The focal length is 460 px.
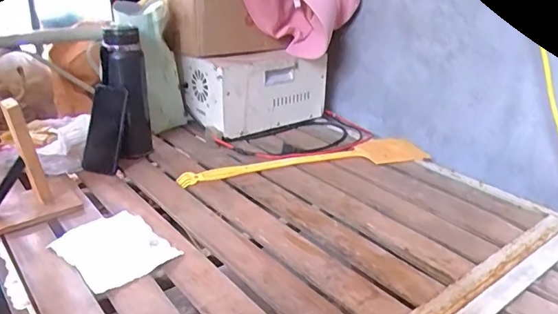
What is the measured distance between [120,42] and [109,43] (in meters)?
0.021

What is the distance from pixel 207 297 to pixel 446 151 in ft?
2.205

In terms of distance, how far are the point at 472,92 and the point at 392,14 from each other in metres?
0.257

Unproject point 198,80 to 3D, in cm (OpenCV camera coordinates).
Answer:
(-18.6, -17.5, 106.3)

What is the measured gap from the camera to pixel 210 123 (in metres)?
1.045

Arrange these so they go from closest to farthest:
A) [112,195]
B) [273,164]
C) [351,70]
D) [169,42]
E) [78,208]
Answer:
[78,208]
[112,195]
[273,164]
[169,42]
[351,70]

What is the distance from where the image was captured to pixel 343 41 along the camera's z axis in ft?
3.801

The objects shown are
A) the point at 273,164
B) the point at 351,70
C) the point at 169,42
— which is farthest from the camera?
the point at 351,70

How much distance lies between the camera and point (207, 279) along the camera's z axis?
61.1cm

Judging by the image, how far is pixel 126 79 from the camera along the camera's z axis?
35.10 inches

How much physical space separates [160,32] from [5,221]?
0.513 metres

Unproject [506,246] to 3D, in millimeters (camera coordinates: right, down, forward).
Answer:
(343, 134, 698)

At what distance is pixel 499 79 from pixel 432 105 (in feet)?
0.542

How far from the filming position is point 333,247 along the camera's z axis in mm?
688

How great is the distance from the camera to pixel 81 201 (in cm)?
72.5

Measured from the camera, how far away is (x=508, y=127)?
2.968ft

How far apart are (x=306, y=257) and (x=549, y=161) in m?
0.527

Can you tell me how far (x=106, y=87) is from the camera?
0.821 m

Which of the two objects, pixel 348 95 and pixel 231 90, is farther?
pixel 348 95

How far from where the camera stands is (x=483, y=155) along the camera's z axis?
0.958 metres

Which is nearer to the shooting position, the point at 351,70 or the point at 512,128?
the point at 512,128

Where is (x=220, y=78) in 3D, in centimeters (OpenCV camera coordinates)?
(-12.3, -16.6, 97.9)

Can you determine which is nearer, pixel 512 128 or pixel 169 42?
pixel 512 128
